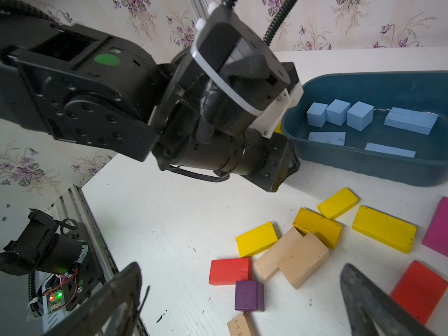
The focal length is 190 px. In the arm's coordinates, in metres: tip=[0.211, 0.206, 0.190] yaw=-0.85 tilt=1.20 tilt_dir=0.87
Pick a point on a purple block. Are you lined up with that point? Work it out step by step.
Purple block: pixel (247, 294)
Going straight down, the gripper lands at: (297, 314)
Gap right in the picture ≈ -0.054 m
Gap up in the picture ≈ 0.017 m
Picture right, in the arm's axes = (cos(yaw), sin(yaw)) = (cos(-0.85), sin(-0.85)) = (0.660, -0.751)
Picture up, in the arm's axes = (-sin(yaw), cos(yaw)) = (0.751, 0.660)
Move = gap right · picture right + gap up · picture up = -0.054 · (0.660, -0.751) + 0.017 · (0.751, 0.660) = (-0.023, 0.052) m
New position = tip + move = (0.211, 0.206) + (-0.023, 0.052) = (0.188, 0.258) m
Distance to move = √((-0.023)² + 0.052²) = 0.057 m
Lined up (within 0.02 m)? 0.057 ≥ 0.02, so no
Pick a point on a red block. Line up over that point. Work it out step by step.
Red block: pixel (229, 270)
Going straight down, the gripper lands at: (297, 314)
Gap right in the picture ≈ -0.085 m
Gap up in the picture ≈ 0.047 m
Picture right, in the arm's axes = (cos(yaw), sin(yaw)) = (cos(-0.85), sin(-0.85)) = (0.660, -0.751)
Picture up, in the arm's axes = (-sin(yaw), cos(yaw)) = (0.751, 0.660)
Move = gap right · picture right + gap up · picture up = -0.085 · (0.660, -0.751) + 0.047 · (0.751, 0.660) = (-0.021, 0.095) m
New position = tip + move = (0.211, 0.206) + (-0.021, 0.095) = (0.190, 0.301) m
Distance to move = √((-0.021)² + 0.095²) = 0.097 m
Lined up before moving (within 0.02 m)? 0.097 ≥ 0.02, so no
